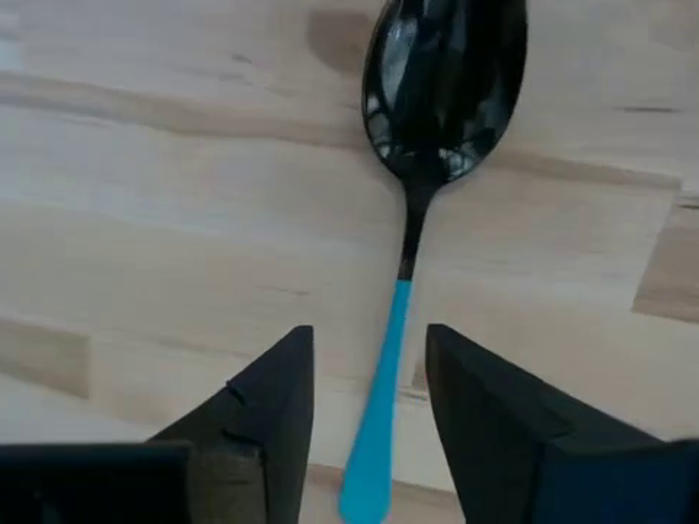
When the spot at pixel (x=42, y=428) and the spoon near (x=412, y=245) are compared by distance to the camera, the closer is the spoon near (x=412, y=245).
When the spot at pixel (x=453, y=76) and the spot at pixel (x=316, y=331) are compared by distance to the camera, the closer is the spot at pixel (x=453, y=76).
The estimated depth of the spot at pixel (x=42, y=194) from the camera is 0.170 m.
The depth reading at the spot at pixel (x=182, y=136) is 0.157 m.
